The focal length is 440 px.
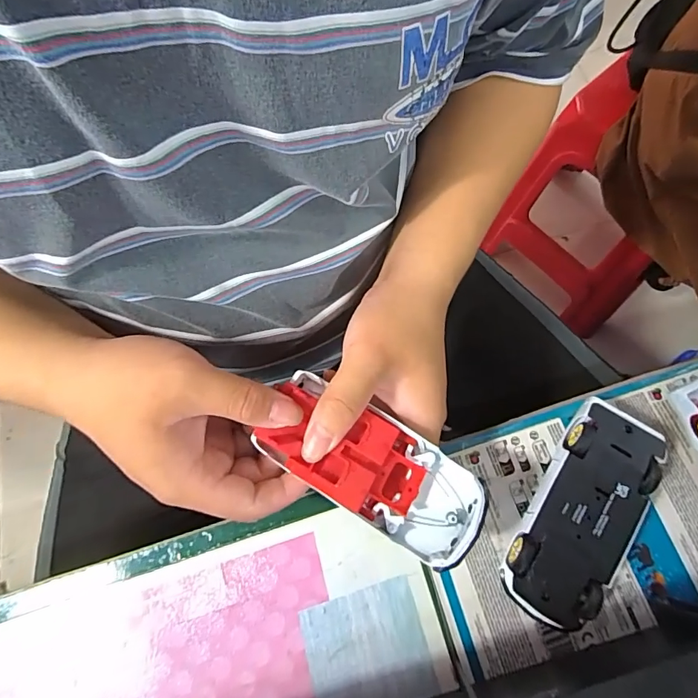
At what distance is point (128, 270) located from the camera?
0.787 feet

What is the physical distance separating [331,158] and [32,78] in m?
0.122

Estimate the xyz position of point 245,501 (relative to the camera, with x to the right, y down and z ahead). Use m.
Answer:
(-0.054, 0.080, 0.247)

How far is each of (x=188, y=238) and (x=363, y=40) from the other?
0.137 metres

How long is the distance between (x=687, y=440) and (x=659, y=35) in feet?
2.005

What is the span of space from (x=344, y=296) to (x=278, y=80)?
0.156 meters

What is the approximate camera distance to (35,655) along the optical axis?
286 mm

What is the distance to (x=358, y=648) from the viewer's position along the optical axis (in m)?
0.276

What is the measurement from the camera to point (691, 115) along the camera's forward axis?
1.651 ft

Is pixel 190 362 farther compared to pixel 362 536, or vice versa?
pixel 362 536

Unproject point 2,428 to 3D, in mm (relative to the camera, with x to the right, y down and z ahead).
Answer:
(-788, 174, 1077)

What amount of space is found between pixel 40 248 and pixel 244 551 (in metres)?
0.210

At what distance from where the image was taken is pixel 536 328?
17.95 inches

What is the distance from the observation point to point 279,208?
246 millimetres

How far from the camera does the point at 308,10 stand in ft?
0.508

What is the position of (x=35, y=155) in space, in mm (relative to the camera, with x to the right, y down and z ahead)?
(-120, -75, 170)

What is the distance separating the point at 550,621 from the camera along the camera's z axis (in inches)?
9.98

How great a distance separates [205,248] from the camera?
0.252 m

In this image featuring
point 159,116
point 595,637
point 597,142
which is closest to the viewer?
point 159,116

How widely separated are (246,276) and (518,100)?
232mm

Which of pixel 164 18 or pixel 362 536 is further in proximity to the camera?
pixel 362 536

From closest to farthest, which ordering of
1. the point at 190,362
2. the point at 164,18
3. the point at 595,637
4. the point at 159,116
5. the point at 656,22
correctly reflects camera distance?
the point at 164,18 → the point at 159,116 → the point at 190,362 → the point at 595,637 → the point at 656,22
